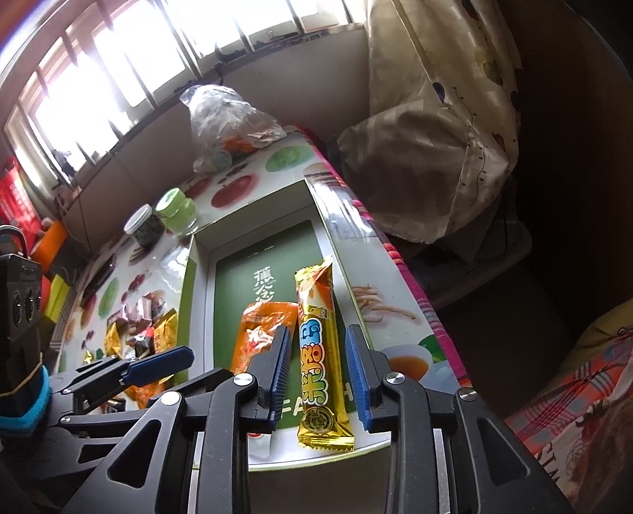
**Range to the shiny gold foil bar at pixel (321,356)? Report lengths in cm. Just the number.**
14.0

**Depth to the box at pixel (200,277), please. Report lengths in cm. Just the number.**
24.3

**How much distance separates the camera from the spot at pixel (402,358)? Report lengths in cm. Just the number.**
14.5

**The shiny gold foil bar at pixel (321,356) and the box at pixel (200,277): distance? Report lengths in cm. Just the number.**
17.1

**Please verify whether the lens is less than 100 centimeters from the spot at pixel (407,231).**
yep

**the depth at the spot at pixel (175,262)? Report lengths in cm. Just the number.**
31.5

